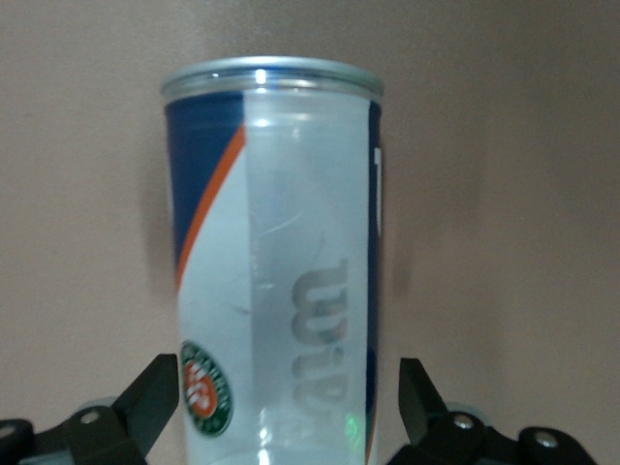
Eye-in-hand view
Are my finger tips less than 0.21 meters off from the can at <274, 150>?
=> Yes.
